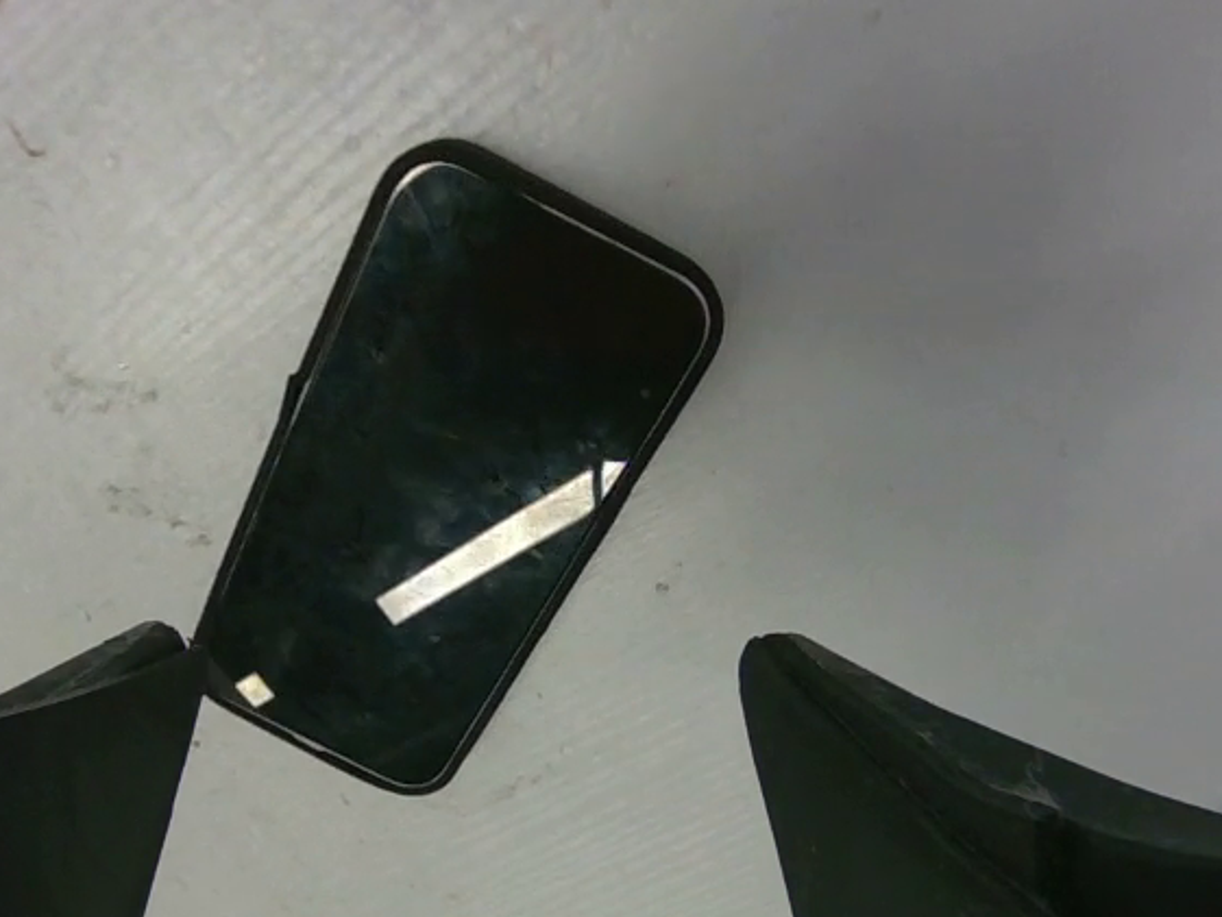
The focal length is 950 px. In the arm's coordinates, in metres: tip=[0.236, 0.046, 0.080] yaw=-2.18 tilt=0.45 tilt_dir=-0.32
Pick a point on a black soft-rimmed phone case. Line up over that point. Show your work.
Black soft-rimmed phone case: at (456, 153)
Spot straight below the gripper: (513, 475)
Error right in the image ~ -0.012 m
Error up in the image ~ 0.066 m
Image right, in the arm's axes = (cos(yaw), sin(yaw)) = (cos(-2.18), sin(-2.18)) = (-0.572, -0.820)
Image up, in the arm's axes = (-sin(yaw), cos(yaw)) = (0.820, -0.572)
Move = error right * image right + error up * image up = -0.012 * (-0.572, -0.820) + 0.066 * (0.820, -0.572) = (0.061, -0.028) m
Goal = tip + move = (0.236, 0.046) + (0.061, -0.028) = (0.297, 0.018) m
Length of the move = sqrt(0.061**2 + (-0.028)**2) = 0.067 m
Lined up to begin with (within 0.02 m)? 0.067 >= 0.02, so no
